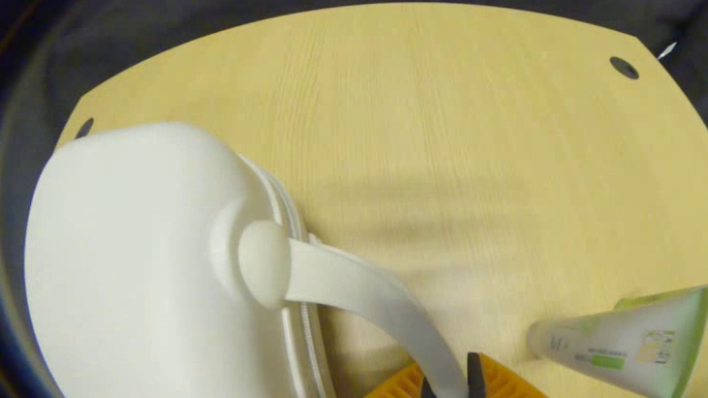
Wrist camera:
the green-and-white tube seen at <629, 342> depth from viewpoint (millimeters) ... 85
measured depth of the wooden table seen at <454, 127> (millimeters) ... 298
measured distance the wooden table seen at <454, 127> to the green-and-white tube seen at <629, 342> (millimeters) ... 269
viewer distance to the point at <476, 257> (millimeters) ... 237
